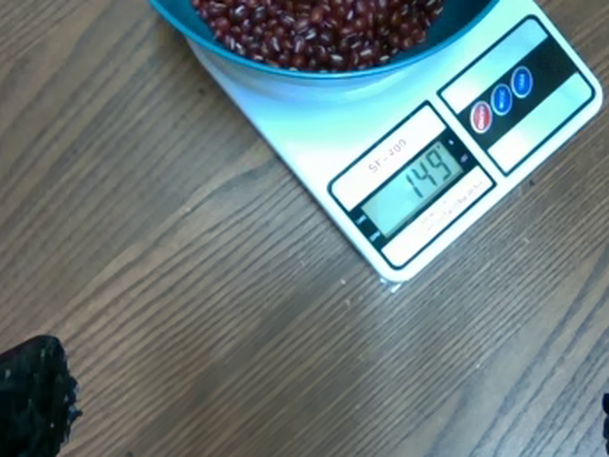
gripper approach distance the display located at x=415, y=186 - 18 cm
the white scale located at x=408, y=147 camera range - 29 cm
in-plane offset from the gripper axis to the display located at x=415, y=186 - 3 cm right; 6 cm down
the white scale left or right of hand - right
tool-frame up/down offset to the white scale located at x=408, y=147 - 4 cm down
